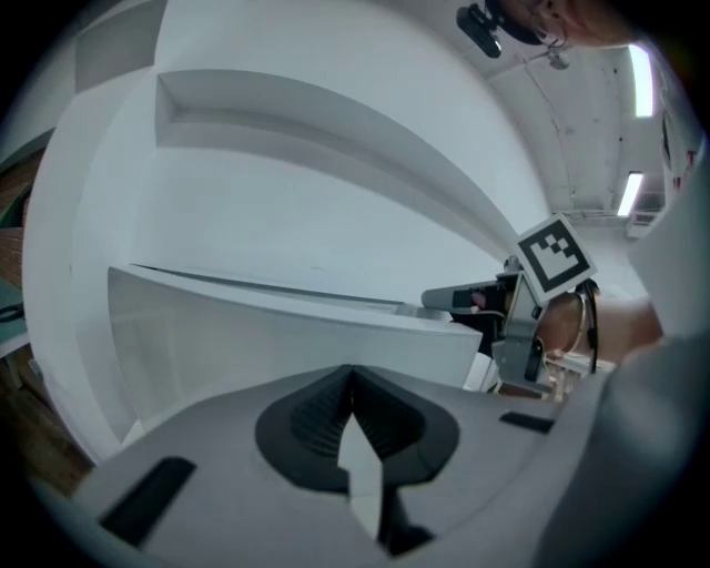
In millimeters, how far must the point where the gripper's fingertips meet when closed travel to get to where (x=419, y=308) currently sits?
141

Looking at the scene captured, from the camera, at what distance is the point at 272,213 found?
0.41 meters

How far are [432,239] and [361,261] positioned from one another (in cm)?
35.6

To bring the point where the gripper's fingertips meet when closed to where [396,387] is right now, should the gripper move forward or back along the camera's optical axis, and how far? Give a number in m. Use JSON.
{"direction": "back", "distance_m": 0.034}

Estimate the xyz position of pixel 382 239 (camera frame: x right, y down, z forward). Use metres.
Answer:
(0.096, -0.155, 0.563)

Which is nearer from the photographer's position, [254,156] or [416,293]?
[254,156]

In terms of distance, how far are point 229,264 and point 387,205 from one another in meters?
0.53

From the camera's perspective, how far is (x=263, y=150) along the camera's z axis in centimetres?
36.8

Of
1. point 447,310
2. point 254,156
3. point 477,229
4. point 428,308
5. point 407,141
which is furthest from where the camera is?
point 477,229

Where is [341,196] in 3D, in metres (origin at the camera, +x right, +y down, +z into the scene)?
(-0.041, -0.270, 0.484)

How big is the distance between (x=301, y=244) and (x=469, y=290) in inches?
16.54

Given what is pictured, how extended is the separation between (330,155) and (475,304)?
0.56 meters

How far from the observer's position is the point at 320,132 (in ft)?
1.38

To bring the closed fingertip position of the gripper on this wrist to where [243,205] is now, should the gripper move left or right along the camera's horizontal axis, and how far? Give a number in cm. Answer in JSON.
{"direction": "left", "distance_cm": 30.3}

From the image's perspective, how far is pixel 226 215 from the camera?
0.36 m

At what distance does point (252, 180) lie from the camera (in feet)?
1.22

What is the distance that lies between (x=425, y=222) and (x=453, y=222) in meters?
0.21

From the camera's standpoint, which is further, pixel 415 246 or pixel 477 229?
pixel 477 229

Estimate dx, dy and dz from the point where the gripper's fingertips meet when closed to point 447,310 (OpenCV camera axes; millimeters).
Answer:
(103, -22, 73)

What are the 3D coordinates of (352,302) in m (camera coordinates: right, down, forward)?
(-0.003, 0.025, 0.219)

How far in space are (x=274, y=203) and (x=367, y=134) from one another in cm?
36.1

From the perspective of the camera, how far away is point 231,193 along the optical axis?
35.5 centimetres

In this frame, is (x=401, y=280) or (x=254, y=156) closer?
(x=254, y=156)

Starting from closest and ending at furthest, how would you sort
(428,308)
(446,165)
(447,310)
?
1. (447,310)
2. (428,308)
3. (446,165)

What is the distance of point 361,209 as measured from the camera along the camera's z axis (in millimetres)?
517

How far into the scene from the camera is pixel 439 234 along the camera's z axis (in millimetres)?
685

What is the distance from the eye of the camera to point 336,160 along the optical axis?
0.46 metres
